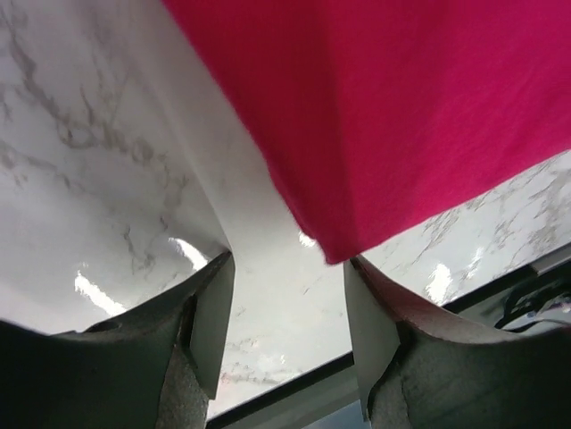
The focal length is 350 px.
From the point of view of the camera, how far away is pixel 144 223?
0.121 meters

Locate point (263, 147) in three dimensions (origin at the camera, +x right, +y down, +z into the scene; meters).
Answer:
(-0.009, -0.022, 0.112)

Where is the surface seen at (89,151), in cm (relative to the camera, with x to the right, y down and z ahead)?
(-5.6, -1.8, 9.7)

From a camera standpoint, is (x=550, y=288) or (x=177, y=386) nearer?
(x=177, y=386)

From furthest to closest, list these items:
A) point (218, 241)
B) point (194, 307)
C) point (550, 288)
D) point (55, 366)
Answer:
point (550, 288)
point (218, 241)
point (194, 307)
point (55, 366)

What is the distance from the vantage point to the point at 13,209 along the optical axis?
0.327 ft

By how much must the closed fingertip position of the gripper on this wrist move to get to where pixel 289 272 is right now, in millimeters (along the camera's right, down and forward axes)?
(1, 9, 26)

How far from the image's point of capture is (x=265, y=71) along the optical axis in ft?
0.314

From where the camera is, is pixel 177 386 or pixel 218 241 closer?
pixel 177 386

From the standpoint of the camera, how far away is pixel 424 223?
7.57 inches

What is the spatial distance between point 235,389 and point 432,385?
0.751ft

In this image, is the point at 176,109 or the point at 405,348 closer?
the point at 405,348

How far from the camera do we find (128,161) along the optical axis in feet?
0.338

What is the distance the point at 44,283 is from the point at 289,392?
244 millimetres

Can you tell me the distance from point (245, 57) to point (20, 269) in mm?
100

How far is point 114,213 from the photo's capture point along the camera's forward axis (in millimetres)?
114

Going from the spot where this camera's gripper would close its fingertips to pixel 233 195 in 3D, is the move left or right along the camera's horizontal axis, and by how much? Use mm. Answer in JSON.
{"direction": "left", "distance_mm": 19}

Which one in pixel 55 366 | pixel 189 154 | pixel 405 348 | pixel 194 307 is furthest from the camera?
pixel 189 154

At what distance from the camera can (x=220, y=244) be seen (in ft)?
0.467

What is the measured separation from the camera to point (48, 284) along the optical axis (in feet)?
0.405

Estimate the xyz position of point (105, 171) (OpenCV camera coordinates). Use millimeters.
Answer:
(-54, -13, 102)

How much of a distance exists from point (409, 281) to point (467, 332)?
0.181 metres

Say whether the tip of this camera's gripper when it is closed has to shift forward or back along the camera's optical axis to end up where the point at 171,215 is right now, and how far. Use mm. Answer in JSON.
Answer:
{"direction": "back", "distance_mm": 26}

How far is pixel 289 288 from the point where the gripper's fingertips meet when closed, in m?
0.042

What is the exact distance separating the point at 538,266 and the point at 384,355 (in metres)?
0.326

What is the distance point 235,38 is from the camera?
0.088 metres

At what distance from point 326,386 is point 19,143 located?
0.316 m
